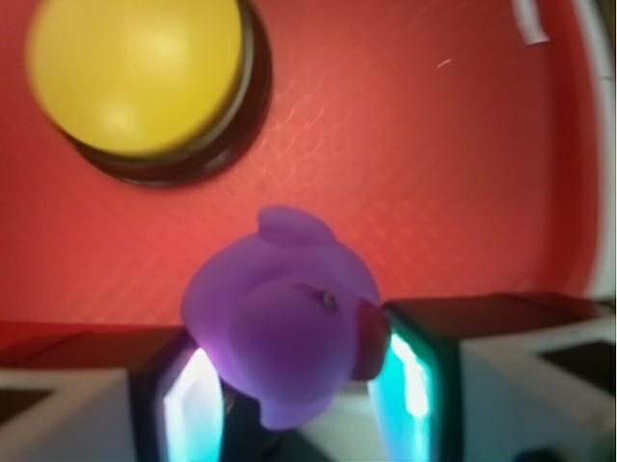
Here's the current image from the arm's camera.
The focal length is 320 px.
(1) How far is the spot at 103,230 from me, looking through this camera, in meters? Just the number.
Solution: 0.125
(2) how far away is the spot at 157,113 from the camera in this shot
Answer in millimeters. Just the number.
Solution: 94
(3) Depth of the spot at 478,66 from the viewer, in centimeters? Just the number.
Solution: 12.7
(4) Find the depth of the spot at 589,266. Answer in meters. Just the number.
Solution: 0.122
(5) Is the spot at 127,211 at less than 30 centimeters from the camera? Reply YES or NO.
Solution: YES.
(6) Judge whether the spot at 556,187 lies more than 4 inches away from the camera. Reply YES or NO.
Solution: YES.
